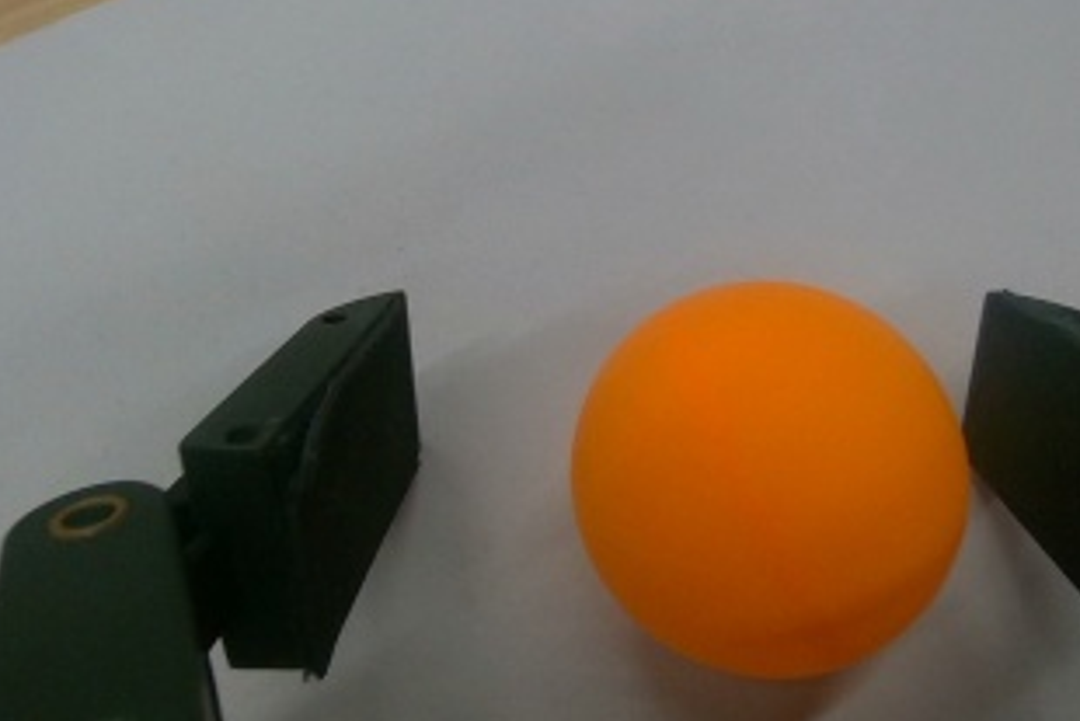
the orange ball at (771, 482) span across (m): 0.039
